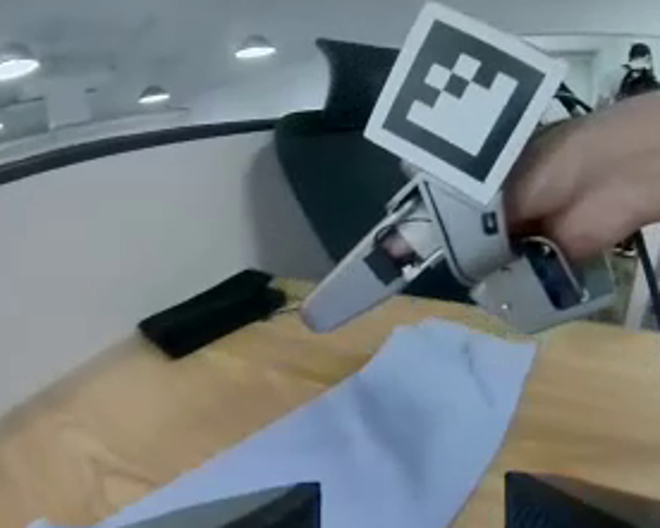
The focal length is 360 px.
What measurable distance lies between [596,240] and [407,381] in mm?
201

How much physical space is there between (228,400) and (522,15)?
4.86 metres

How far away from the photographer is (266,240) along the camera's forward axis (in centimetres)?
68.6

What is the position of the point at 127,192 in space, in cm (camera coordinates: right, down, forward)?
(-27.4, -9.9, 47.7)

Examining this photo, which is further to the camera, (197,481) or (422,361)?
(422,361)

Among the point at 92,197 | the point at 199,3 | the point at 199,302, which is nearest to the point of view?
the point at 92,197

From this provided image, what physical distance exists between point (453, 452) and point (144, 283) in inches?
18.23

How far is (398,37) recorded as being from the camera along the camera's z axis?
15.424 feet

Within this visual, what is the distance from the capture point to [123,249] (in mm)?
477

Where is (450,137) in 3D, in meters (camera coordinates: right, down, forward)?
(0.047, -0.053, 0.139)

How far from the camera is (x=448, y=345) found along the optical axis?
33.0 centimetres

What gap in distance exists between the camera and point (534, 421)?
226 millimetres

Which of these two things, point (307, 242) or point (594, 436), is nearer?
point (594, 436)

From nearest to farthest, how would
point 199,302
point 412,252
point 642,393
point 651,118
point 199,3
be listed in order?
1. point 651,118
2. point 412,252
3. point 642,393
4. point 199,302
5. point 199,3

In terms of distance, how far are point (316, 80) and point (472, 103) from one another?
604.7cm

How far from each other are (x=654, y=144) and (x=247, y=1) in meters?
6.02

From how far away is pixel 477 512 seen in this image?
6.74 inches

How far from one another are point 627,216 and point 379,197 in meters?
0.59

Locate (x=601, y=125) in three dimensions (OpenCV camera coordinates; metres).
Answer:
(0.113, -0.064, 0.126)

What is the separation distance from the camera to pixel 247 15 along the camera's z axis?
4.93 meters

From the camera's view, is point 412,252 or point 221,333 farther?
point 221,333

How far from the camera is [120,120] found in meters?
6.18

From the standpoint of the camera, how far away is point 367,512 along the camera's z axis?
0.19 metres
